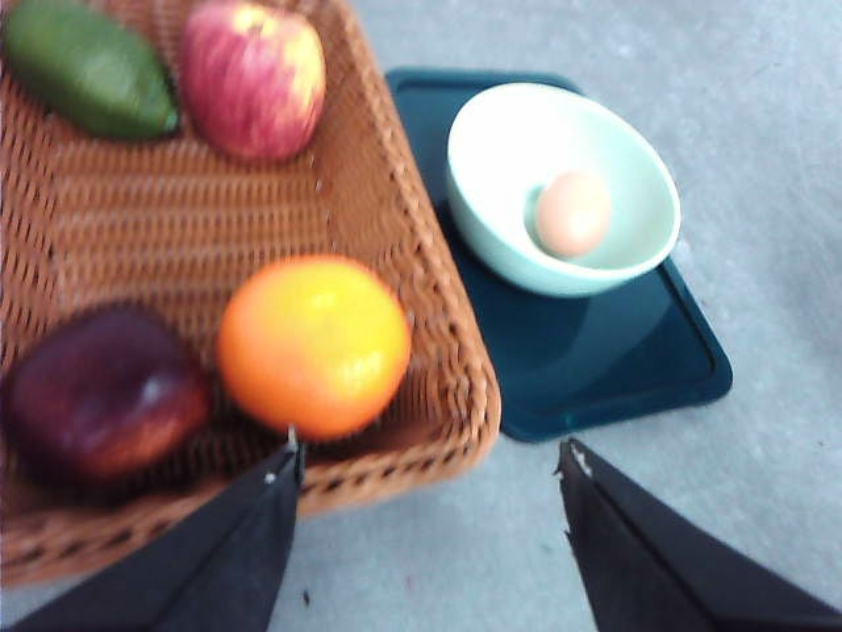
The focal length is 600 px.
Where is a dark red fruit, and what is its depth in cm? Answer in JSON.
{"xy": [104, 393], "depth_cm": 19.3}
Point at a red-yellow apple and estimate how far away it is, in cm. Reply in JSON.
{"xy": [253, 78], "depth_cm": 27.8}
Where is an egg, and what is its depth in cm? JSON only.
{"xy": [575, 212], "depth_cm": 35.1}
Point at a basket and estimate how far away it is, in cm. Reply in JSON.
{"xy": [199, 224], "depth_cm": 30.3}
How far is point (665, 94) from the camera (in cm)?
51.6
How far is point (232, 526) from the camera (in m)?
0.09
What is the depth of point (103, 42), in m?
0.28
